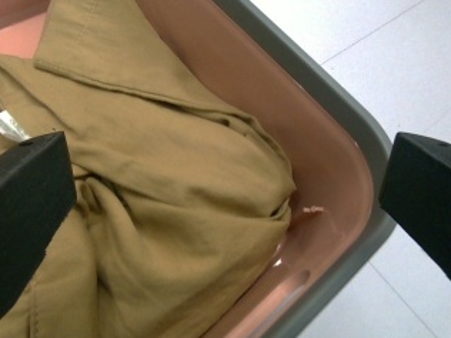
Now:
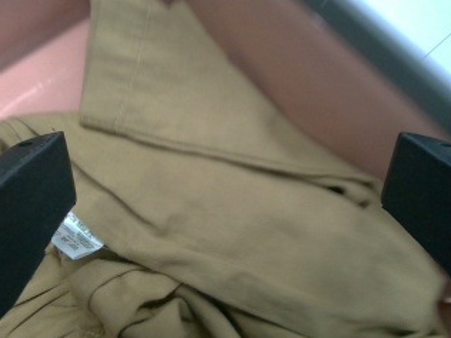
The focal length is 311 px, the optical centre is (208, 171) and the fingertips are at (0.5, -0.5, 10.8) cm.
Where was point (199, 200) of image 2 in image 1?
[113, 118]
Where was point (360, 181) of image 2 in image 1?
[240, 117]
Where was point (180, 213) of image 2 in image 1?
[97, 125]
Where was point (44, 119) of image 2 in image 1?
[6, 57]
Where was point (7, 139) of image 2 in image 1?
out of view
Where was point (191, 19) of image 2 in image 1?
[133, 4]
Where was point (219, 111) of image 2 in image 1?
[142, 66]
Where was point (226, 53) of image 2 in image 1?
[157, 32]
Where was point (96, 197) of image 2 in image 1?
[35, 110]
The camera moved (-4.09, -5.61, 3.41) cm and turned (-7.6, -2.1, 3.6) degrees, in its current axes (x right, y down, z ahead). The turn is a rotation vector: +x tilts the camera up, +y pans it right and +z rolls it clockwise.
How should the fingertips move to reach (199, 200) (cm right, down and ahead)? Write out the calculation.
Same point in image 1: (113, 118)
Lens distortion: small
Without the rotation = (113, 118) rotated by (7.6, 2.1, -3.6) degrees = (118, 81)
Shift in y = 81 − 200 = -119 px
Pixels from centre = 81 − 171 = -90 px
Depth = (focal length × move down − pixels from centre × move ahead) / shift = (311 × (-5.61) − (-90) × 3.41) / (-119) = (-1744.71 − (-306.9)) / (-119) = -1437.81 / (-119) = 12.1 cm
Right of the camera = (x − centre x) × depth / focal length = (199 − 208) × 12.1 / 311 = -0.4 cm
Down from the camera = (y − centre y) × depth / focal length = (200 − 171) × 12.1 / 311 = 1.1 cm
From the fingertips = (right, down, depth) − fingertips = (-0.4, 1.1, 12.1) − (0.5, -0.5, 10.8) = (-0.9, 1.6, 1.3) cm
Would closing now pinch that exact spot? no
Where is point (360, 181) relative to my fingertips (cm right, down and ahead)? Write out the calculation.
Same point in image 1: (240, 117)
Lens distortion: small
Without the rotation = (240, 117) rotated by (7.6, 2.1, -3.6) degrees = (248, 71)
Shift in x = 248 − 360 = -112 px
Pixels from centre = 248 − 208 = 40 px
Depth = (focal length × move right − pixels from centre × move ahead) / shift = (311 × (-4.09) − 40 × 3.41) / (-112) = (-1271.99 − 136.4) / (-112) = -1408.39 / (-112) = 12.6 cm
Right of the camera = (x − centre x) × depth / focal length = (360 − 208) × 12.6 / 311 = 6.2 cm
Down from the camera = (y − centre y) × depth / focal length = (181 − 171) × 12.6 / 311 = 0.4 cm
From the fingertips = (right, down, depth) − fingertips = (6.2, 0.4, 12.6) − (0.5, -0.5, 10.8) = (5.7, 0.9, 1.8) cm
Would closing now pinch that exact spot? no
